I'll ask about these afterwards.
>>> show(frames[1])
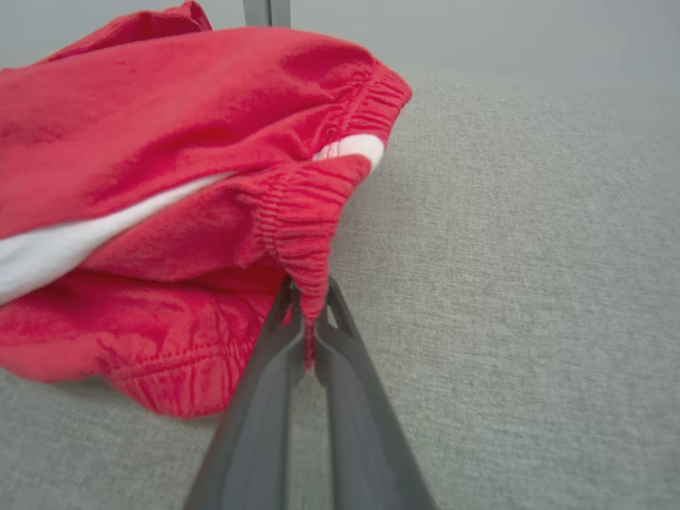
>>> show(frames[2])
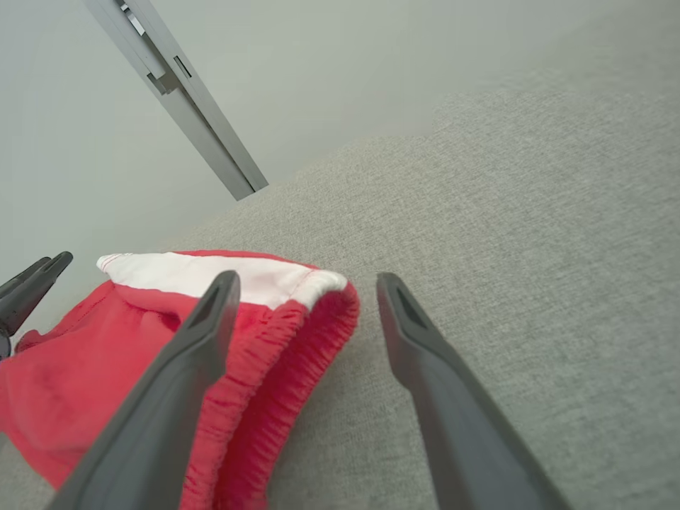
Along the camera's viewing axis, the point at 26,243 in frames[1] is 93 millimetres out.
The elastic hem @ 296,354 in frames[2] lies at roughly 135 millimetres from the camera.
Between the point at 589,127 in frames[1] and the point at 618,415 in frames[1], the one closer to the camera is the point at 618,415 in frames[1].
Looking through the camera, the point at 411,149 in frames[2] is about 263 millimetres away.
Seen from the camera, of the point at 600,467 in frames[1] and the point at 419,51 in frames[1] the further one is the point at 419,51 in frames[1].
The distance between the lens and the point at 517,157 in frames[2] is 203 millimetres.
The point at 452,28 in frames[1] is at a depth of 536 millimetres.
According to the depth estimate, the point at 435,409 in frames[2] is 70 millimetres from the camera.
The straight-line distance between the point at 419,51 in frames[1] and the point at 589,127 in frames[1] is 398 millimetres.
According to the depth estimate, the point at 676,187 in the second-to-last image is 206 millimetres from the camera.
